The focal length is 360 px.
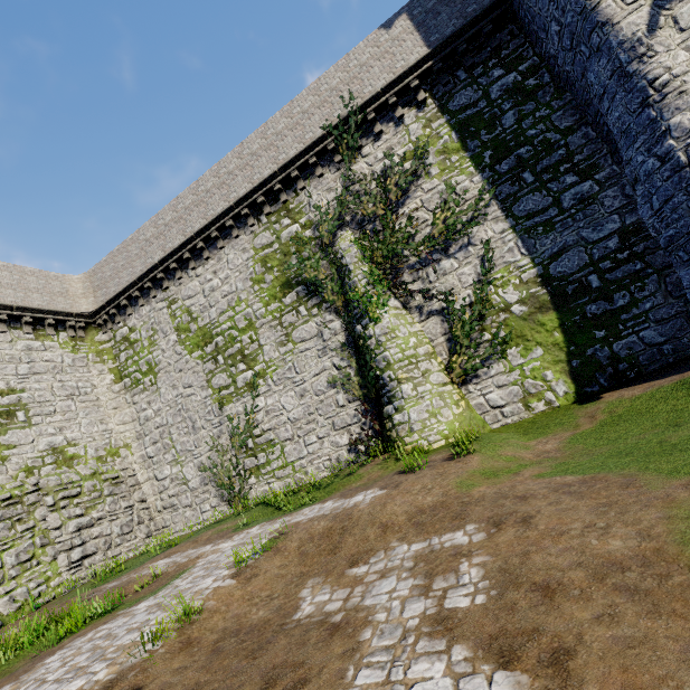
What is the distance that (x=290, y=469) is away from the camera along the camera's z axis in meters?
15.7

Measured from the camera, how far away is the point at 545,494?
253 inches

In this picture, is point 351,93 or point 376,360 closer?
point 376,360

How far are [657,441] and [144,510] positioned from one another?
817 inches

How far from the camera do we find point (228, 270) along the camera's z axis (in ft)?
57.4

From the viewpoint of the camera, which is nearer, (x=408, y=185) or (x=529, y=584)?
(x=529, y=584)

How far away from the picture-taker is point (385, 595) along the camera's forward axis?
525 cm

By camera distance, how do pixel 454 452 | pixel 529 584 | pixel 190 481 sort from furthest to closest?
pixel 190 481 → pixel 454 452 → pixel 529 584

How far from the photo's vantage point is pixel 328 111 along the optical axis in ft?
50.0

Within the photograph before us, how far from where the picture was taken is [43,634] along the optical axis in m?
9.01

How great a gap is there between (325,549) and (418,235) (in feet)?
36.8

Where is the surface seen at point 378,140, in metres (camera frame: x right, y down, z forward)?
(1.39, -8.57, 14.84)

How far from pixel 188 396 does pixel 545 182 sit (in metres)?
17.9

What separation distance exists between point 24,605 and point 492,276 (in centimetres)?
2025

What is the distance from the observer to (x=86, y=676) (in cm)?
560

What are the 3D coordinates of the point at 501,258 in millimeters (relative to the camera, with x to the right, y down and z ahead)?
(5623, -3111, 12860)

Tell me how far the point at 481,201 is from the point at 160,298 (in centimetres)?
1636

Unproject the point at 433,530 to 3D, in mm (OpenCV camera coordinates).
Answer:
(1619, 3405, 6639)

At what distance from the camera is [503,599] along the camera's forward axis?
13.5 feet

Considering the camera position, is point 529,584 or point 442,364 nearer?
point 529,584

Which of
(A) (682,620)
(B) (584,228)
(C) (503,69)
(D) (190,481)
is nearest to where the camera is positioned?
(A) (682,620)

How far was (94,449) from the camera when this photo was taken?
18.0m

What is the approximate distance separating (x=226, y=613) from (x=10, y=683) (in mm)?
4337
